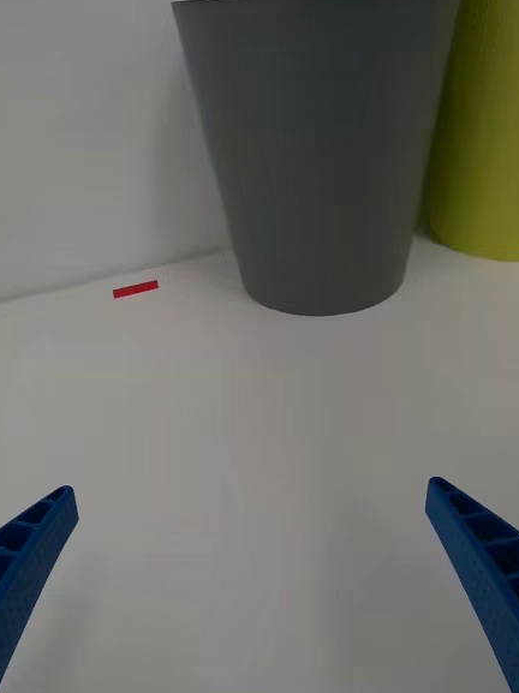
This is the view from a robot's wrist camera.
Q1. Which of the green bin near (497, 119) and the gray bin near (318, 155) is the camera farther from?
A1. green bin

Q2. Depth to the spot at pixel (352, 598), please. In meters, please. Round it.
A2. 0.22

Q3. Range to the spot at pixel (484, 336) (meters)? Round it.
A3. 0.36

Q4. Would you say the spot at pixel (386, 425) lies more than 0.52 meters from where the camera is?
A4. No.

Q5. Can you measure the gray bin near (318, 155) to the green bin near (497, 119) (meters)? Round it.
A5. 0.17

